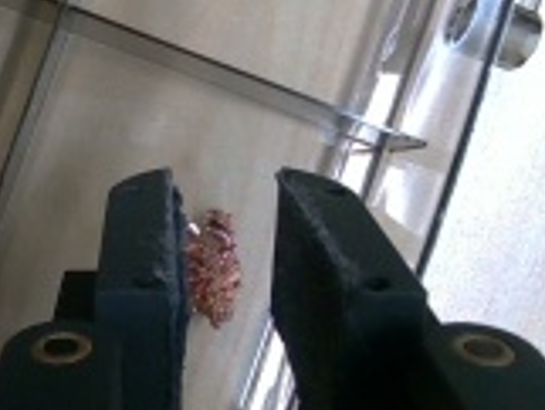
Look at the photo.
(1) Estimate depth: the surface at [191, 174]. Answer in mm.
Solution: 138 millimeters
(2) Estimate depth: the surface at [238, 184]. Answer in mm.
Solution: 140 millimeters
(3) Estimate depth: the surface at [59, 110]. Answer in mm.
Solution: 132 millimeters
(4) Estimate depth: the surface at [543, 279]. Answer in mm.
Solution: 154 millimeters
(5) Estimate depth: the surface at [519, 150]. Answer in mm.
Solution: 152 millimeters
